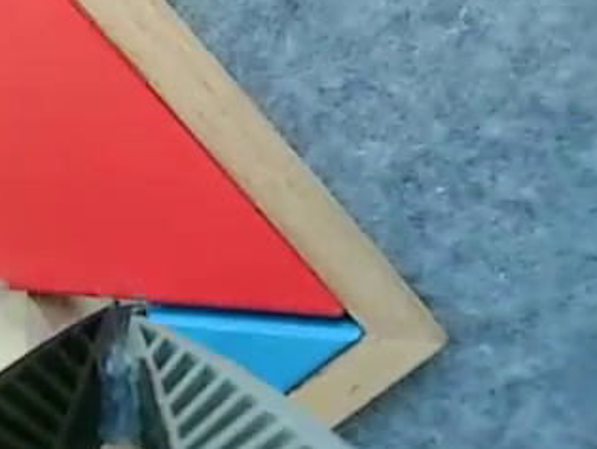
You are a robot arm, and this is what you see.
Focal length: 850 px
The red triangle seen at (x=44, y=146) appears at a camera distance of 12.5 cm.
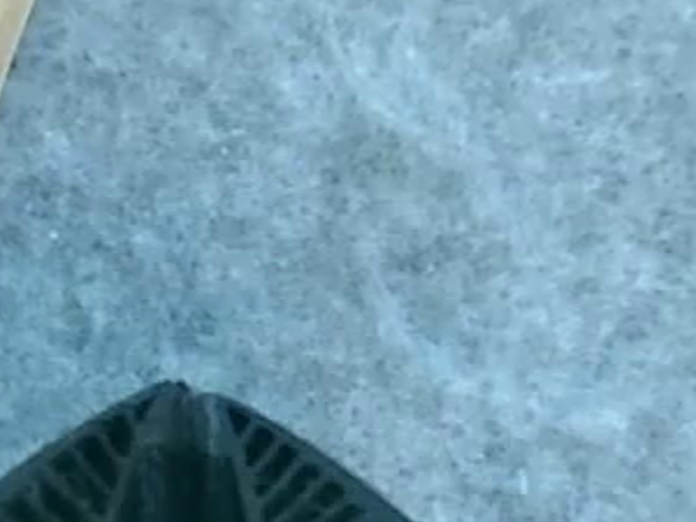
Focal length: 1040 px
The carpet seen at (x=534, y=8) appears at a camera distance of 14.2 cm.
